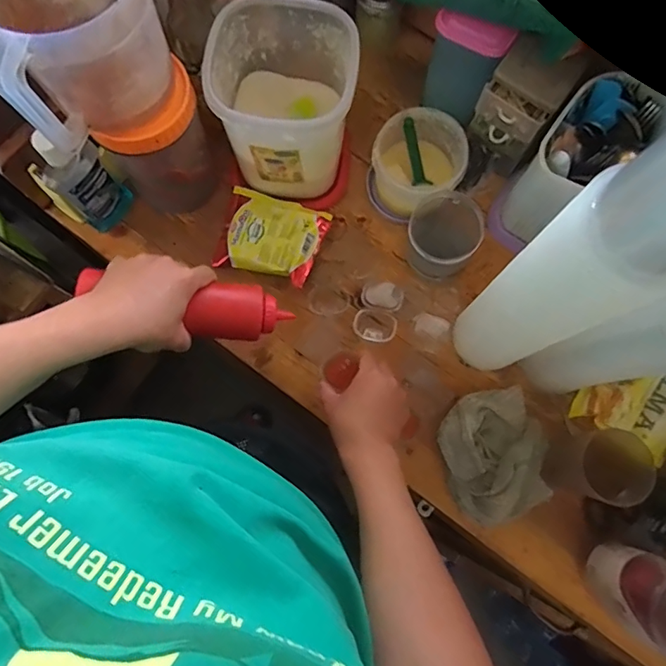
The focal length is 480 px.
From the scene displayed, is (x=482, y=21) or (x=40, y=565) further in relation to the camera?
(x=482, y=21)

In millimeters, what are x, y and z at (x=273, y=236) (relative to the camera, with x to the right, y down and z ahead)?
(-80, -131, 650)

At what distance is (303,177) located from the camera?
0.617 meters

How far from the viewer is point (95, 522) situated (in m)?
0.261

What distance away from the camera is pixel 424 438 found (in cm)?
60.7

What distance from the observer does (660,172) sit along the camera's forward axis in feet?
0.867

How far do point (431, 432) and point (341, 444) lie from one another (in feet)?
0.504

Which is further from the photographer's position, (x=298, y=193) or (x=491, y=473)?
(x=298, y=193)

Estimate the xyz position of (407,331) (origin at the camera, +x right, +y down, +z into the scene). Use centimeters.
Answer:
(9.8, -0.2, 63.1)

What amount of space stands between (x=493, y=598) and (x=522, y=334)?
116.0cm

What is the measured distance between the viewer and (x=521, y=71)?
1.856ft

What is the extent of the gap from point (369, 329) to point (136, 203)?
0.371 metres

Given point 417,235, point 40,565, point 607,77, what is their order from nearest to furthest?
1. point 40,565
2. point 607,77
3. point 417,235

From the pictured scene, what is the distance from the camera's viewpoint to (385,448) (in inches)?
19.36

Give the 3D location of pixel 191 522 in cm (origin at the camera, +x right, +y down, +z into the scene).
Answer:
(-8.3, 11.2, 28.5)

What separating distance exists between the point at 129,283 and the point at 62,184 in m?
0.229

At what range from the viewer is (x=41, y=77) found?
418 mm

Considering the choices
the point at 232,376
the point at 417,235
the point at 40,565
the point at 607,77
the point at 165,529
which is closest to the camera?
the point at 40,565

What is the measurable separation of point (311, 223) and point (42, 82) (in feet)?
1.077

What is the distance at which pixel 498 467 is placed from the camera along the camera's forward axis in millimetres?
579

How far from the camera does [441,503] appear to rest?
605 mm

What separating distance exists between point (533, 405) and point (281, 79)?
0.541 metres

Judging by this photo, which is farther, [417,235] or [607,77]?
[417,235]
